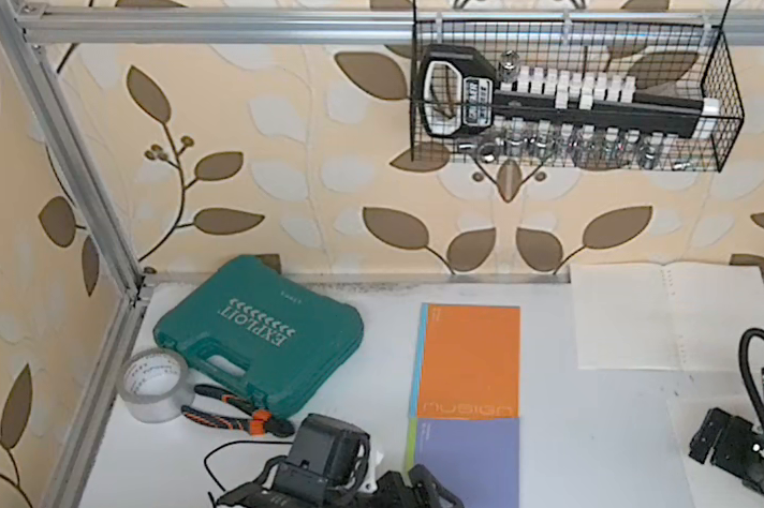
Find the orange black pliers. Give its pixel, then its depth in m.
(255, 422), 1.051 m
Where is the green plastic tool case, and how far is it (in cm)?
(246, 329), 110.6 cm
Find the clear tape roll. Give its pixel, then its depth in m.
(157, 384), 1.103 m
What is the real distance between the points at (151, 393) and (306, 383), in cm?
22.4
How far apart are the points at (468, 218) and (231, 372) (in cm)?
41.1
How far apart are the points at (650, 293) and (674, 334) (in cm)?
8.7
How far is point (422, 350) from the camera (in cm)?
113.8
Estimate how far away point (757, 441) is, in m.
0.875
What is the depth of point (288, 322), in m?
1.116
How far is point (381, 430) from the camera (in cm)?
105.4
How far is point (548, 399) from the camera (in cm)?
107.7
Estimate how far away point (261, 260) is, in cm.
120.3
